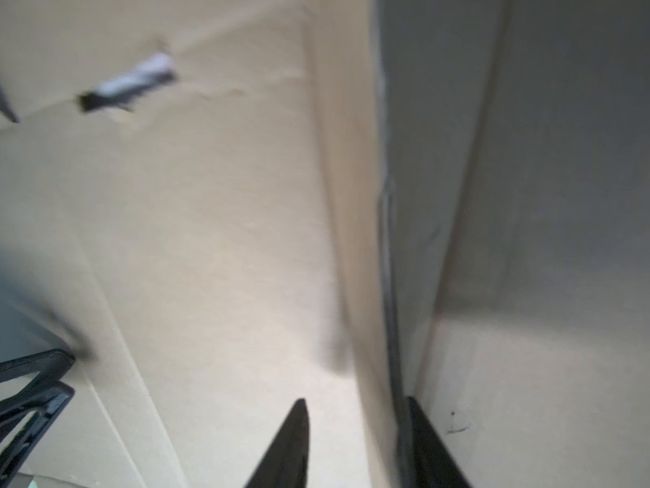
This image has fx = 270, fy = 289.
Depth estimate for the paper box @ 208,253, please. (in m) 0.135 metres
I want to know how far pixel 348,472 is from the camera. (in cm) 15.7 centimetres
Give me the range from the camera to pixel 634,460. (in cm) 9.9 centimetres
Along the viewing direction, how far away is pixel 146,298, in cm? 15.8 centimetres
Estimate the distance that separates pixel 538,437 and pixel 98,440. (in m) 0.308 metres
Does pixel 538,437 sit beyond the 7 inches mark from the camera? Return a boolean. False
